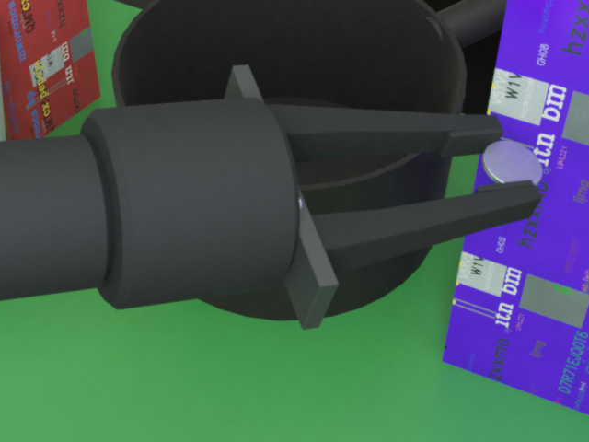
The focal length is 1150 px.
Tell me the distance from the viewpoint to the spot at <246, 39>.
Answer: 63.7 cm.
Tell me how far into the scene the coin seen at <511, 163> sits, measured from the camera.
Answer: 38.3 cm.
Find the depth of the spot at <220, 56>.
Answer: 63.8 cm.
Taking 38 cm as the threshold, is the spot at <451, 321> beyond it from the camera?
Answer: Yep.
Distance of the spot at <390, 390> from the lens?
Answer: 53.8 cm.
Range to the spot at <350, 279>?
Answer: 54.9 cm.
